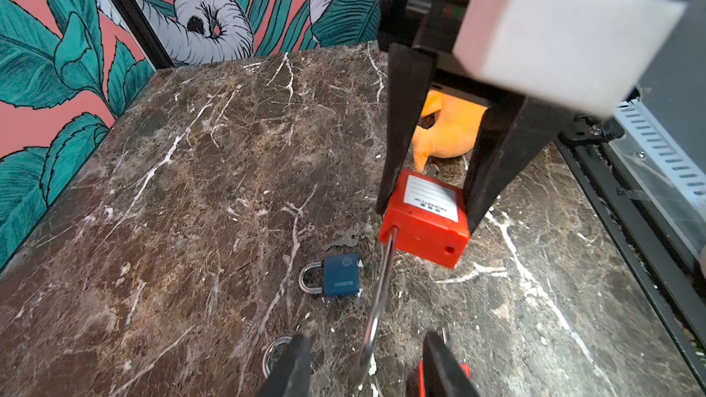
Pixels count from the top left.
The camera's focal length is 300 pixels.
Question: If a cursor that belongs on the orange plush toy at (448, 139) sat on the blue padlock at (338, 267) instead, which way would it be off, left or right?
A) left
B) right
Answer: A

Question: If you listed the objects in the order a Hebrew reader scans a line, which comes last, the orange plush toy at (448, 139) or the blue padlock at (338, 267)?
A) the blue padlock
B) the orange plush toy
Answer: A

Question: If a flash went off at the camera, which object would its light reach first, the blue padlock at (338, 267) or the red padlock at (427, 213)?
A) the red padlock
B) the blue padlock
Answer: A

